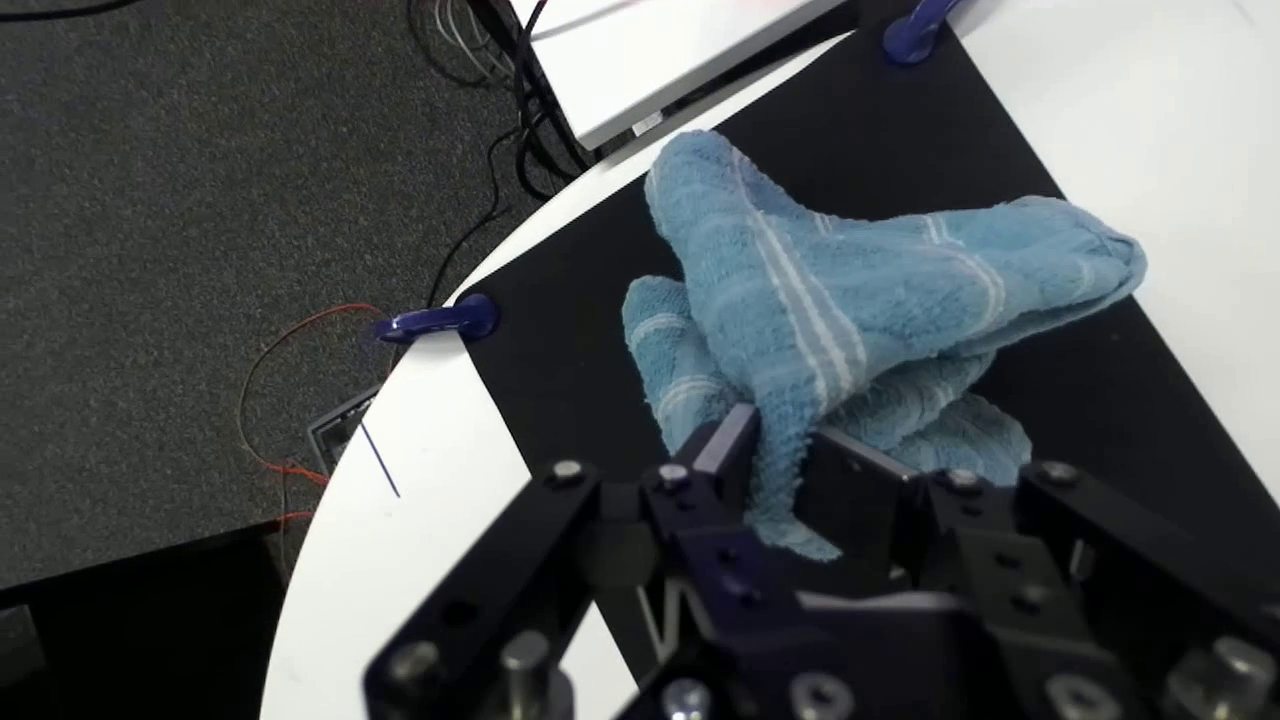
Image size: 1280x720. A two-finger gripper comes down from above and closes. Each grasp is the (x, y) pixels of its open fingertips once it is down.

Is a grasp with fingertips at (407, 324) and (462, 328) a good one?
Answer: No

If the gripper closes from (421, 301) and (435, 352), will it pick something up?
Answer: Yes

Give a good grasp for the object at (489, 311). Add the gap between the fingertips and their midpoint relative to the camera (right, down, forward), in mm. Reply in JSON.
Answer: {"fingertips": [[434, 299], [449, 349]], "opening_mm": 38, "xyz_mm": [-134, -25, 489]}

